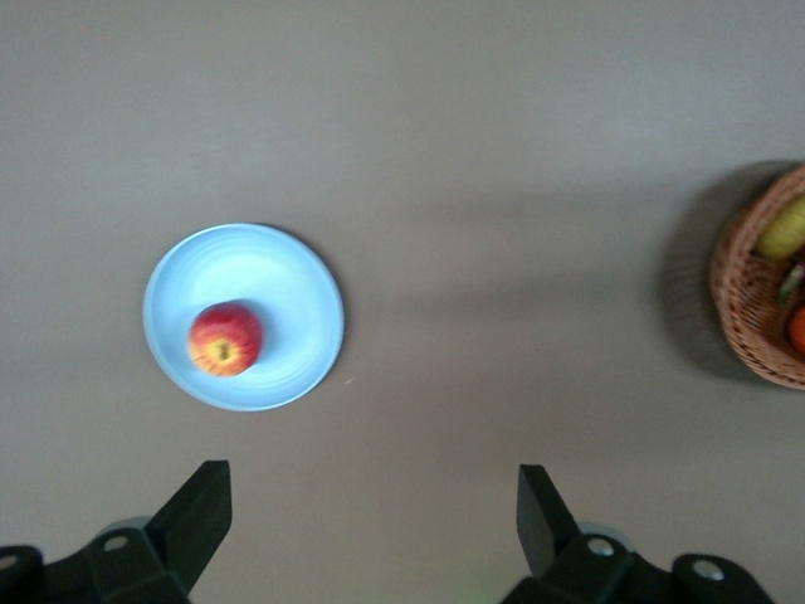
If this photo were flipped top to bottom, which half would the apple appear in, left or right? Left.
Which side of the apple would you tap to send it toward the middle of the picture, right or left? Left.
